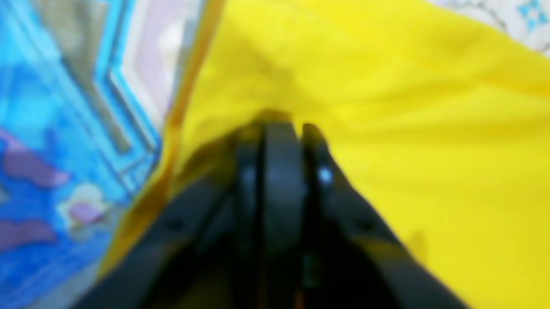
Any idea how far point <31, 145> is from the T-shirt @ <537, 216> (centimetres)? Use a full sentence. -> distance from point <31, 145> to the T-shirt @ <537, 216> is roughly 14.3 centimetres
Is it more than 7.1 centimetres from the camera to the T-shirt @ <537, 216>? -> yep
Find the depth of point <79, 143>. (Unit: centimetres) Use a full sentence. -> Point <79, 143> is at a depth of 9.9 centimetres.
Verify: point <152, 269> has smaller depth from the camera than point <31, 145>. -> yep
